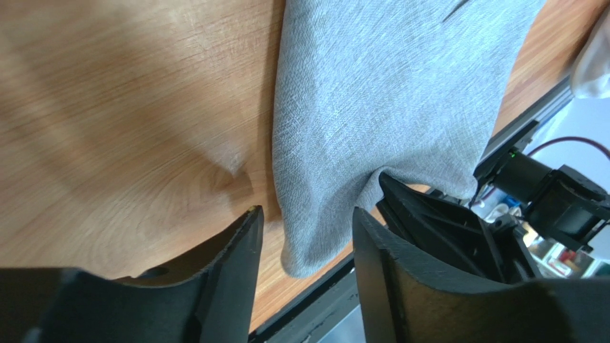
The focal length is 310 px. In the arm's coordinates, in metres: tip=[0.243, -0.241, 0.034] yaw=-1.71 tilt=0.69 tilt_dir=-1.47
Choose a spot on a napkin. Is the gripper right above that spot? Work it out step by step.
Napkin: pixel (372, 107)
Spot straight below the gripper: (284, 191)
Offset right in the picture ≈ 0.064 m
Offset up in the picture ≈ 0.025 m
Picture right, in the arm's axes = (cos(yaw), sin(yaw)) = (cos(-1.71), sin(-1.71)) = (-0.139, -0.990)
Picture up, in the arm's axes = (-sin(yaw), cos(yaw)) = (0.990, -0.139)
Move = offset right · picture right + offset up · picture up = 0.064 · (-0.139, -0.990) + 0.025 · (0.990, -0.139) = (0.016, -0.067) m
Goal = tip + move = (0.243, -0.241) + (0.016, -0.067) = (0.259, -0.308) m
Length of the move = √(0.016² + (-0.067)²) = 0.069 m
Lined up (within 0.02 m)? 0.069 ≥ 0.02, so no
